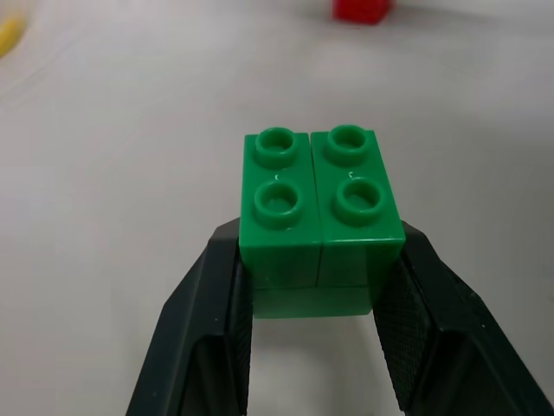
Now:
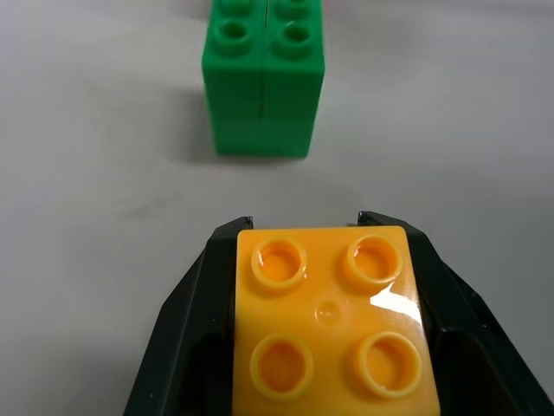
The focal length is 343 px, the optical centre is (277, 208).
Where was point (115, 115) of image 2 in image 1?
[226, 100]
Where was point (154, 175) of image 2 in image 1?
[237, 130]
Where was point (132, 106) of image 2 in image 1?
[235, 95]
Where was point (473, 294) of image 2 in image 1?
on the gripper
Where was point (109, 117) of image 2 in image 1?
[222, 101]
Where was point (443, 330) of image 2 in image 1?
on the gripper
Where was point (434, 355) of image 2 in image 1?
on the gripper
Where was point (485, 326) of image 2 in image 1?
on the gripper
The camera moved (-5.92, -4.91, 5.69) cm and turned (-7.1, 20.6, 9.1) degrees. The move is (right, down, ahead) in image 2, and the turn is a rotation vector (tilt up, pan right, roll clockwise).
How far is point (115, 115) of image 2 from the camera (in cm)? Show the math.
In image 1: (226, 100)
Lens distortion: small
Corrected for the turn = (226, 100) rotated by (7.1, -20.6, -9.1) degrees = (55, 53)
Parallax in y = 53 − 115 = -62 px
Pixels from centre = 53 − 208 = -155 px
Depth = (focal length × move down − pixels from centre × move ahead) / parallax = (343 × (-4.91) − (-155) × 5.69) / (-62) = (-1684.13 − (-881.95)) / (-62) = -802.18 / (-62) = 12.9 cm
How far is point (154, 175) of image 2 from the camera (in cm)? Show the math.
In image 1: (237, 130)
Lens distortion: small
Corrected for the turn = (237, 130) rotated by (7.1, -20.6, -9.1) degrees = (78, 90)
Parallax in y = 90 − 175 = -85 px
Pixels from centre = 90 − 208 = -118 px
Depth = (focal length × move down − pixels from centre × move ahead) / parallax = (343 × (-4.91) − (-118) × 5.69) / (-85) = (-1684.13 − (-671.42)) / (-85) = -1012.71 / (-85) = 11.9 cm
